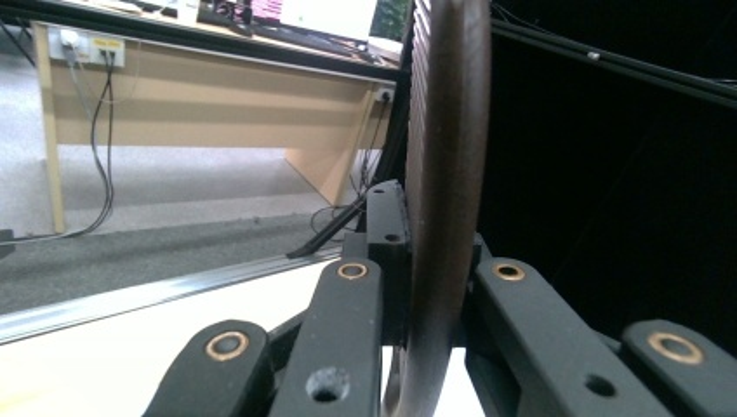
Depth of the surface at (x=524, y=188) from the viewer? 1.19 metres
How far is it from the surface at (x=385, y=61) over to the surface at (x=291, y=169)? 0.87 metres
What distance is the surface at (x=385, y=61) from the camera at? 1.64 metres
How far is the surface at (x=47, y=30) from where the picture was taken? 1.00 metres
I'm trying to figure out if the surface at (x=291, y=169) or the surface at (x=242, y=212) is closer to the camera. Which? the surface at (x=242, y=212)
